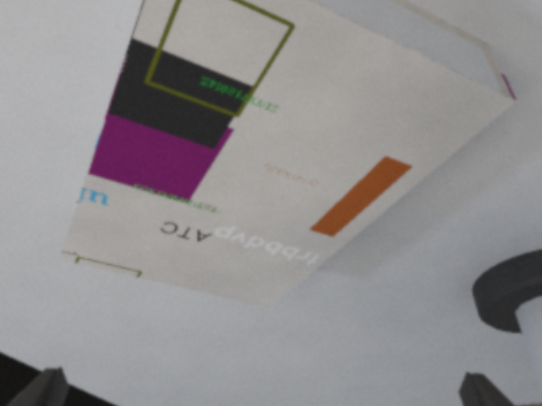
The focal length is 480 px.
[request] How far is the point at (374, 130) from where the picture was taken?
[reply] Judging by eye, the point at (374, 130) is 17.6 cm from the camera.
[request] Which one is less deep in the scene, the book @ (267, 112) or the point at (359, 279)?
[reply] Of the point at (359, 279) and the book @ (267, 112), the one nearer the lens is the book @ (267, 112).
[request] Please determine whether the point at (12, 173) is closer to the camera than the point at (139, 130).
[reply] No.
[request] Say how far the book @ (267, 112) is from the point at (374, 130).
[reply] The real-world distance between the book @ (267, 112) and the point at (374, 130) is approximately 4.0 cm.
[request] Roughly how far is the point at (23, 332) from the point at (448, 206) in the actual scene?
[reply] The vector from the point at (23, 332) to the point at (448, 206) has a length of 35.8 cm.
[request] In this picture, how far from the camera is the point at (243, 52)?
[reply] The distance from the camera to the point at (243, 52) is 15.0 cm.
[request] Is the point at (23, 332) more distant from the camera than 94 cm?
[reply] No.
